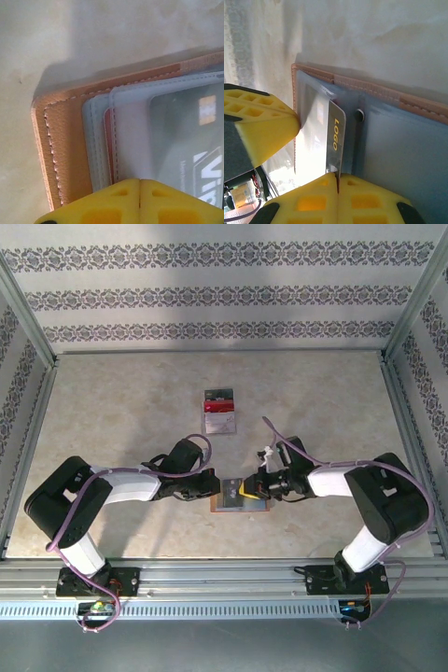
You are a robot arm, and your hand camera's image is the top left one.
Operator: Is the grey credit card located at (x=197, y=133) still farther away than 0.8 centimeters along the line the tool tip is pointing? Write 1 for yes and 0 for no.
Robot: 1
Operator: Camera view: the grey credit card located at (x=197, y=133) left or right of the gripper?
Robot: Right.
